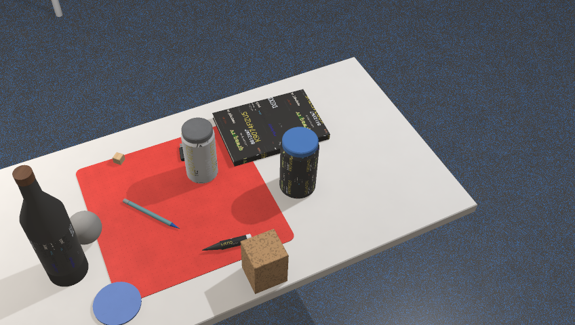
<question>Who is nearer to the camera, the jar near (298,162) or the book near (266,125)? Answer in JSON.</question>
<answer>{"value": "jar"}</answer>
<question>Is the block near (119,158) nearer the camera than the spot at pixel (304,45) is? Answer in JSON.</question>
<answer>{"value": true}</answer>
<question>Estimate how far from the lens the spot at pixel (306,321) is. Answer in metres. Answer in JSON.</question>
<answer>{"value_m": 1.84}</answer>
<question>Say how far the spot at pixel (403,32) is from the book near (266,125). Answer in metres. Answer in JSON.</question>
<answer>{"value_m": 1.45}</answer>
